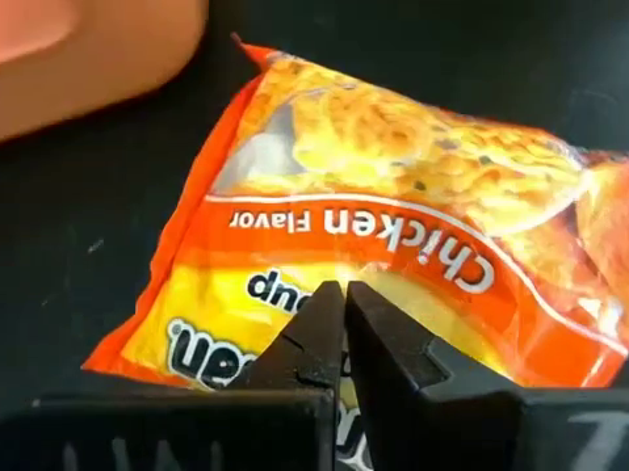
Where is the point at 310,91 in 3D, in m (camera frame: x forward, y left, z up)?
(0.129, 0.001, 0.043)

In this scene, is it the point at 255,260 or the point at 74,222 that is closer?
the point at 255,260

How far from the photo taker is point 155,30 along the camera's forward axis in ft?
0.443

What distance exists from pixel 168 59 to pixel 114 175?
47mm

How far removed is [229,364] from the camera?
111mm

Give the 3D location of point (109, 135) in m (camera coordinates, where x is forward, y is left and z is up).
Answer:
(0.161, 0.078, 0.038)

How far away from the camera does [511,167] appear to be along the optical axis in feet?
0.376

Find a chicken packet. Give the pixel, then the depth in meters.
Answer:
(420,282), 0.109 meters

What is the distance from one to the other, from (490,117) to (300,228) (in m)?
0.082

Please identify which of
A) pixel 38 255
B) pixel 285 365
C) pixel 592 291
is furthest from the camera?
pixel 38 255

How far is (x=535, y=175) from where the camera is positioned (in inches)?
4.49

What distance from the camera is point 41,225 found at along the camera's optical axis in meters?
0.157

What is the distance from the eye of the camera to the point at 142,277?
5.86 inches

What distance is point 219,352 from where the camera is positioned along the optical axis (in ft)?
0.367

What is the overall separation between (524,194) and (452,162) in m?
0.020

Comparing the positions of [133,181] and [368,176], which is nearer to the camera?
[368,176]

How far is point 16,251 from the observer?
0.512 feet

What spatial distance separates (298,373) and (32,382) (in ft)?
0.425
